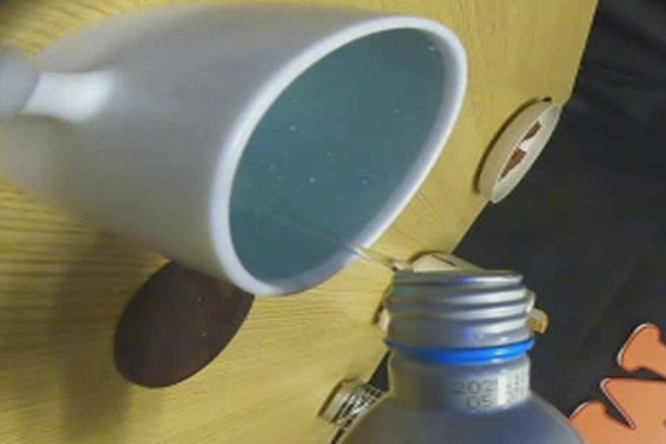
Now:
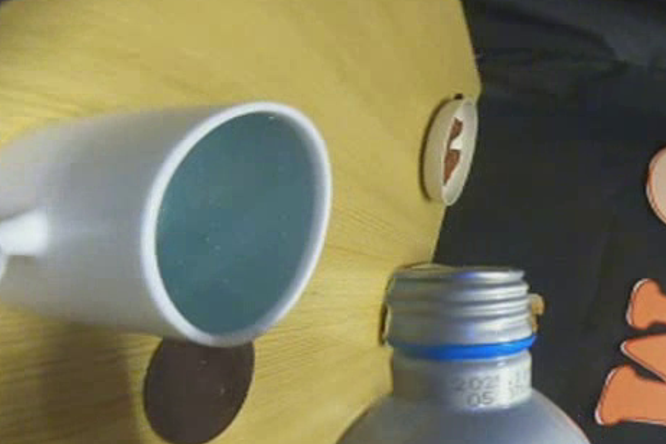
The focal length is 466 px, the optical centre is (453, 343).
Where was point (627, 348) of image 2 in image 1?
[607, 385]
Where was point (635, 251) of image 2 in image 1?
[650, 294]
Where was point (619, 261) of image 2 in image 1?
[631, 300]
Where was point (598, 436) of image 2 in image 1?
out of view
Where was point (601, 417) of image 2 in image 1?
out of view
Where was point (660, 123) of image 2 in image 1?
out of view
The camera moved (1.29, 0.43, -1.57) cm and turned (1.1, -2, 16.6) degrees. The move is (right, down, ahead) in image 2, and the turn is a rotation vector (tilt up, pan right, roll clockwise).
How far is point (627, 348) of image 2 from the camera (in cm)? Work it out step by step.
Match in image 1: (607, 385)
Lens distortion: too large to triangulate
Depth by eye: about 80.3 cm
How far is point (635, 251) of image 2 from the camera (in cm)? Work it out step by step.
Match in image 1: (650, 294)
Lens distortion: too large to triangulate
Depth by eye: about 78.3 cm
